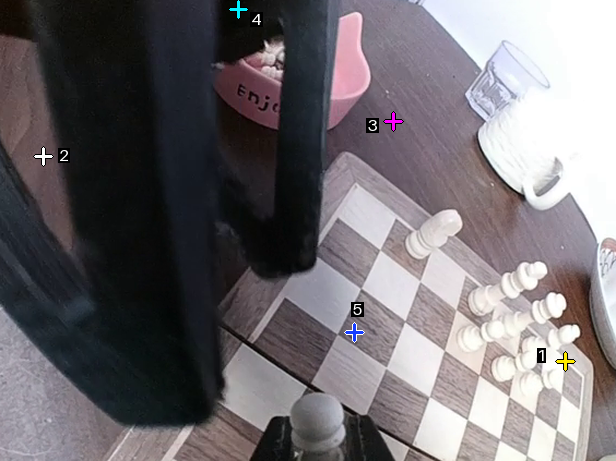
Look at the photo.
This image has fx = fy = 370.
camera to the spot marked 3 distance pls about 327 mm
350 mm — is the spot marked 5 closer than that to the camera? yes
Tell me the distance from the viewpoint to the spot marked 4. about 82 mm
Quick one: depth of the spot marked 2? about 177 mm
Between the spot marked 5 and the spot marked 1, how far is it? about 196 mm
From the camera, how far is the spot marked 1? about 231 mm
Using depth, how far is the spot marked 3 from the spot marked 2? about 283 mm
